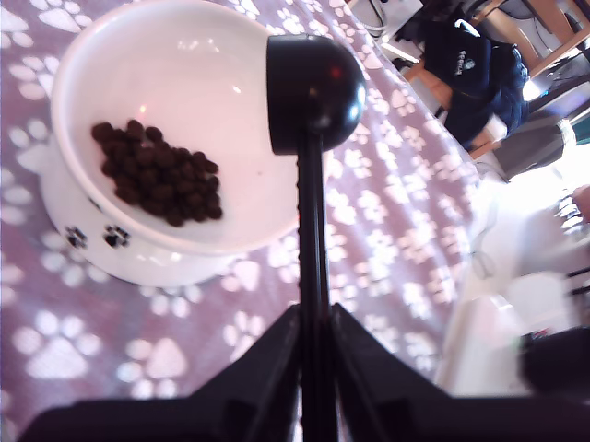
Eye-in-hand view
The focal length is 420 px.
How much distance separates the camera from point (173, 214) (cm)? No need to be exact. ~20 cm
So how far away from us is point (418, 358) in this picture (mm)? ~316 mm
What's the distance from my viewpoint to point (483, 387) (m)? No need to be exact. ~0.33 m
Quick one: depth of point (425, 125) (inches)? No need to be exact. ~19 in
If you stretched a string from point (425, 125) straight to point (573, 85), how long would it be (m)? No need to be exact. ~1.69 m
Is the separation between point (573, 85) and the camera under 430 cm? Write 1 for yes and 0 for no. 1
